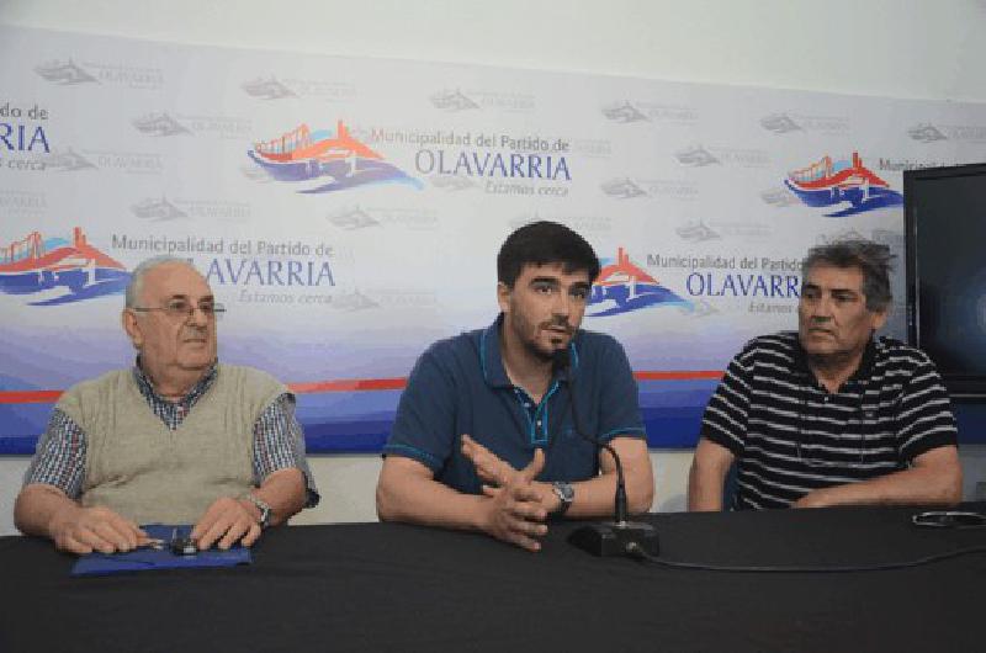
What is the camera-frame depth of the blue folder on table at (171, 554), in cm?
124.7
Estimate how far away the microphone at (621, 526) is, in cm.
134.1
